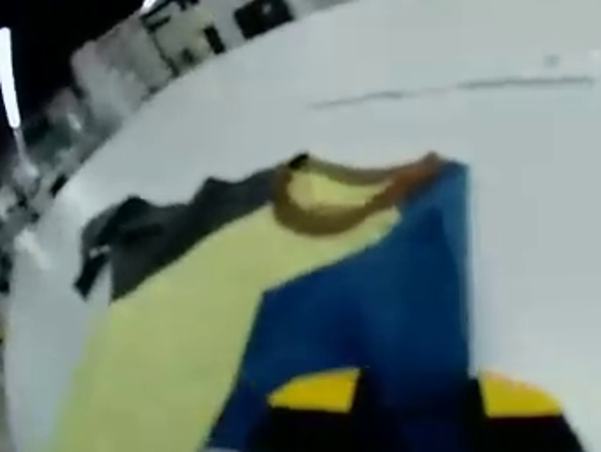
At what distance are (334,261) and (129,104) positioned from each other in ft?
21.307

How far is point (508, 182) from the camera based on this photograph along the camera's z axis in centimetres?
17.9

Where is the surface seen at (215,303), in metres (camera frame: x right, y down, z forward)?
(-0.059, 0.051, 0.239)

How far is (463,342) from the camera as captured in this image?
0.119 metres

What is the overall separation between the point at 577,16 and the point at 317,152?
329mm

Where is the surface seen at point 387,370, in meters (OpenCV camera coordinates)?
(0.030, 0.054, 0.127)

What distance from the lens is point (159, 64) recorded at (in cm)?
578.5

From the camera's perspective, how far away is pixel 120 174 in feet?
2.471

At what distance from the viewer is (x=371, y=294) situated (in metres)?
0.155

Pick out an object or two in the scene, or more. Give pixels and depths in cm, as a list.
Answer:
- blue sleeve [361,312]: 15.3 cm

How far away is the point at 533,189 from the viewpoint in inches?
6.50

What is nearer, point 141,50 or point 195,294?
point 195,294

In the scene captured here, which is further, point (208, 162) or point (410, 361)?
point (208, 162)

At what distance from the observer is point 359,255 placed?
0.584ft

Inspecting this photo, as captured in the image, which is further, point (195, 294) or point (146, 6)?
point (146, 6)

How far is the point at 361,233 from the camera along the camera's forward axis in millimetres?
207

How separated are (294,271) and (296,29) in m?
0.934

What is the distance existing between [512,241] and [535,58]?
0.689 ft
